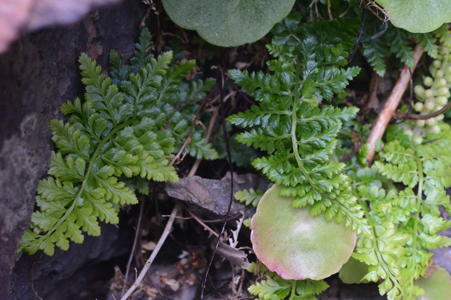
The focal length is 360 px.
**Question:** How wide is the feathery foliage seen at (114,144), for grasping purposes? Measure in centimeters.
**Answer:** about 5 centimeters

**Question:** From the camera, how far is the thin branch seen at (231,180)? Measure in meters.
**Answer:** about 0.15 meters

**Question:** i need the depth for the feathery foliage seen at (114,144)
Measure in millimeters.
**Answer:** about 127 millimeters

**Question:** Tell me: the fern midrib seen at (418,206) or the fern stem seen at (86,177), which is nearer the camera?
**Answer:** the fern stem

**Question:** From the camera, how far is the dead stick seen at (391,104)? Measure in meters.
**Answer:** about 0.16 meters

